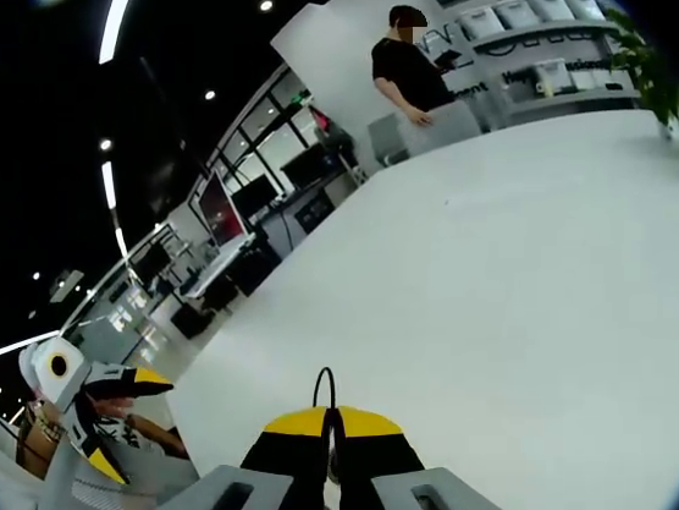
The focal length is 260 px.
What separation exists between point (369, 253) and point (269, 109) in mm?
3754

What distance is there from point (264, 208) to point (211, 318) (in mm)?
1883

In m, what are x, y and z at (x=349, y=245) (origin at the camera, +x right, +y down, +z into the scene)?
(0.023, -0.021, 0.567)

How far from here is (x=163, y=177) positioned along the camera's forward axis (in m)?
3.46

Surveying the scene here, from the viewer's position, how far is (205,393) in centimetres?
36.5

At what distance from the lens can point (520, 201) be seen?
0.33 metres

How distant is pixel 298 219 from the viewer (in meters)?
2.20

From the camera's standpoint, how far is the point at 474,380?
0.549 ft

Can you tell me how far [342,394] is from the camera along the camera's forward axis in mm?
231

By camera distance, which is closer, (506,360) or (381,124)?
(506,360)

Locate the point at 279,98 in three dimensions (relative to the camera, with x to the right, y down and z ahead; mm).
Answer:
(-837, -2259, 3144)

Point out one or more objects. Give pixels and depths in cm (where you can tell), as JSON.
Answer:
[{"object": "person", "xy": [412, 70], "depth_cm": 120.7}, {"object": "thin ring", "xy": [324, 389]}]

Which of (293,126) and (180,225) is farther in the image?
(180,225)

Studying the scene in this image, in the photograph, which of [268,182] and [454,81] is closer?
[454,81]

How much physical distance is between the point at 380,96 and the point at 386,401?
2316mm

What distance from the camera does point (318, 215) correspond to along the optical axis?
230.4 cm

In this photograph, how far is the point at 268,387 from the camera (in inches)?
11.72

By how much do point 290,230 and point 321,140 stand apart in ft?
3.26
